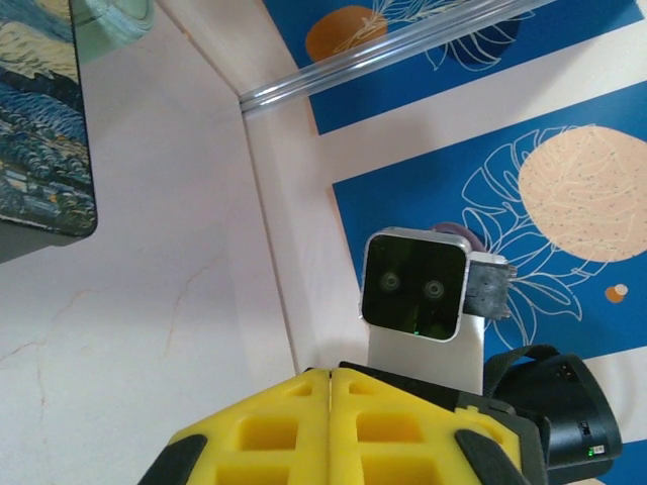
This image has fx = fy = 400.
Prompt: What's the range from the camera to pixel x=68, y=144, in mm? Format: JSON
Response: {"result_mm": 201}

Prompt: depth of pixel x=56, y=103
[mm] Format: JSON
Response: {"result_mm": 202}

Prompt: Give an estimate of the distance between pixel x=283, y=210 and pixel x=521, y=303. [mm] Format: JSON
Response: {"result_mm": 466}

